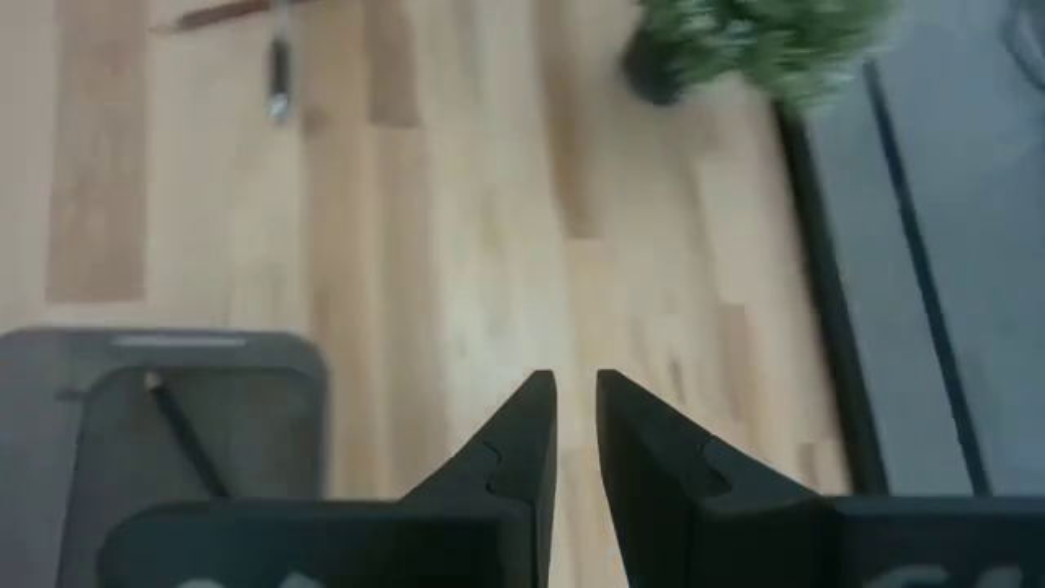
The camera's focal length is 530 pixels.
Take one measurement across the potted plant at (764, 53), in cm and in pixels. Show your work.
True size: about 17.1 cm
Edge pixels: (626, 53), (864, 53)
Apparent size = 864 - 626 = 238 px
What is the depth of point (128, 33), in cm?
32.9
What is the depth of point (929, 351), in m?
1.65
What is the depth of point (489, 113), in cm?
39.5
